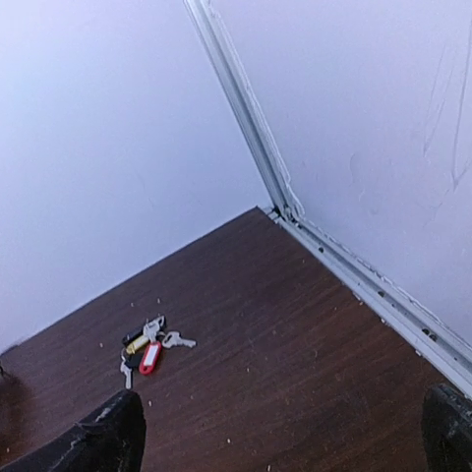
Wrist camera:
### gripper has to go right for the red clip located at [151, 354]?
No

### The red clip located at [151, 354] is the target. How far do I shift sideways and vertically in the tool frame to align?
Left by 15.3 cm / down by 19.2 cm

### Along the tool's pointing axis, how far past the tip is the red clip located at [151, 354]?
21.4 cm

